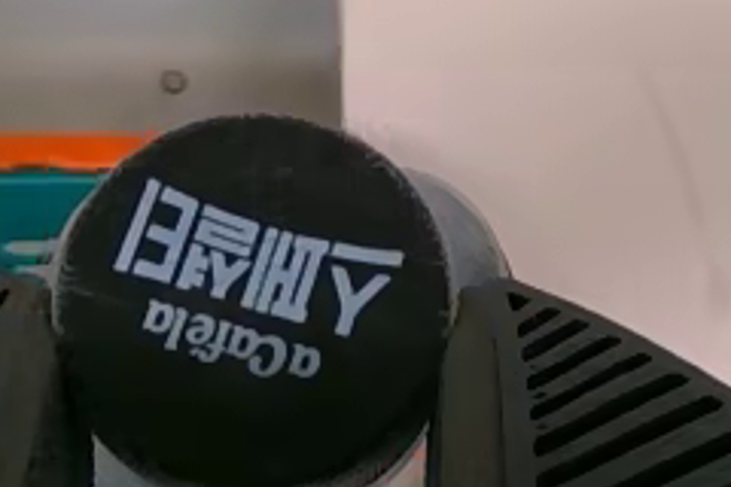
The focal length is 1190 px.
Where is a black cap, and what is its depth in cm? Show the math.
Position in the image: (257, 269)
Edges: (56, 315), (449, 315)
Size in the image = 449 - 56 = 393 px
Actual size ~ 3.8 cm
Depth = focal length * actual size / size in the image = 1190 * 3.8 / 393 = 11.5 cm
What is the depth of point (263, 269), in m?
0.116
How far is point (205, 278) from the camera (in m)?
0.116
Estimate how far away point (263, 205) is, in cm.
11.8
